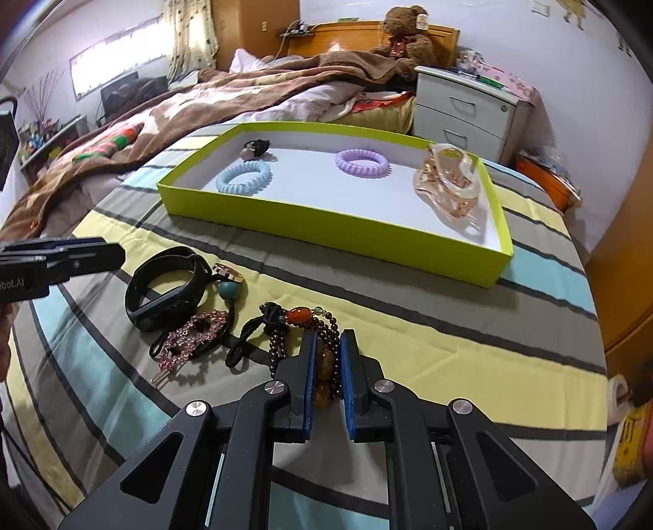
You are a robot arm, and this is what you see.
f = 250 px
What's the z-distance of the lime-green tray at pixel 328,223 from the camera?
roughly 5.9in
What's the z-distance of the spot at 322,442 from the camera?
roughly 3.7in
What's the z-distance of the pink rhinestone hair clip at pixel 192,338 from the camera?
roughly 4.5in
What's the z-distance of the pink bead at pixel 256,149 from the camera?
roughly 9.8in
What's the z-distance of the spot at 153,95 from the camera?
roughly 57.8in
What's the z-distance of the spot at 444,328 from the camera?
roughly 5.1in
